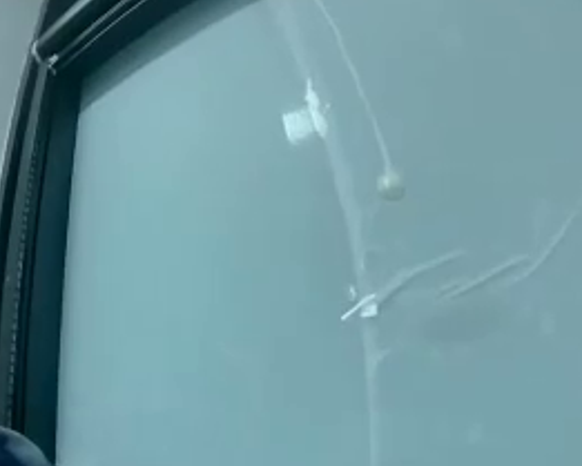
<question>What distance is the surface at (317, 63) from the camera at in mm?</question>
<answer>400</answer>
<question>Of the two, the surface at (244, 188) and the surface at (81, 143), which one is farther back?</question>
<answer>surface at (81, 143)</answer>
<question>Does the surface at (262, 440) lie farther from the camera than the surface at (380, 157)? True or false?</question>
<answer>false</answer>
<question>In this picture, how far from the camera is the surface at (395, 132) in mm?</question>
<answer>342</answer>
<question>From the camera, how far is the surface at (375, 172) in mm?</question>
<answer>333</answer>
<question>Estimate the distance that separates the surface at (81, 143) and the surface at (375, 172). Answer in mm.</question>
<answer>454</answer>
